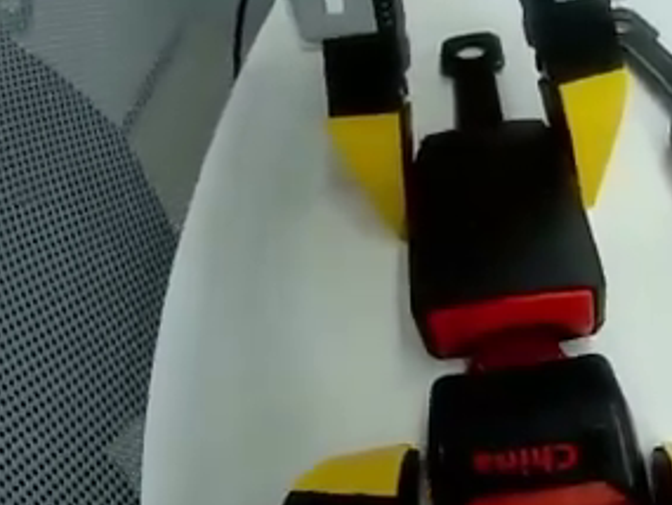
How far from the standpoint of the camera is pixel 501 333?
0.123m

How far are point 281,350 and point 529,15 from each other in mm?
129

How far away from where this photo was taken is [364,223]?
0.180 metres

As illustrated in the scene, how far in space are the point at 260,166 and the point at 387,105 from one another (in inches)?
3.64

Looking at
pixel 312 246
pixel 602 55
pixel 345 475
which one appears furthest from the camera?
pixel 312 246

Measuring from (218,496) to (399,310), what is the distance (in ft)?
0.283

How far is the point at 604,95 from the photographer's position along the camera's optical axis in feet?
0.415

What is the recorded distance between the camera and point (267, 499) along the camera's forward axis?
0.140 meters

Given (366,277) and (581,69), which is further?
(366,277)

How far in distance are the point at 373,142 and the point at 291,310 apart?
0.064 metres

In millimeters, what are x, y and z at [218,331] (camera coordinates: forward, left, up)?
(178, 44, -28)

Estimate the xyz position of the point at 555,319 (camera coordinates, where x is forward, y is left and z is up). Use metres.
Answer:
(0.117, -0.055, -0.018)

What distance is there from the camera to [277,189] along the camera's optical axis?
20.5 centimetres

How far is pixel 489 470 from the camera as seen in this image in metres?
0.102

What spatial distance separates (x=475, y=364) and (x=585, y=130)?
0.253 feet

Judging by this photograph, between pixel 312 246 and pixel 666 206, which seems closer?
pixel 666 206

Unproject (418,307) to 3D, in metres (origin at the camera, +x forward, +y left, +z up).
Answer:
(0.127, -0.021, -0.014)

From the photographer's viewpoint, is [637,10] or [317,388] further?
[637,10]

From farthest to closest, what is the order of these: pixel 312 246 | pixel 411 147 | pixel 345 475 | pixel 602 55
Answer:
pixel 312 246
pixel 411 147
pixel 602 55
pixel 345 475

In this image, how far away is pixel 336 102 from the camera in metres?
0.140

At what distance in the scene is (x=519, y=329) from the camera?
0.121 metres

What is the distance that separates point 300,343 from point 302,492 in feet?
0.243

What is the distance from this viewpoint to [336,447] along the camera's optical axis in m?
0.141
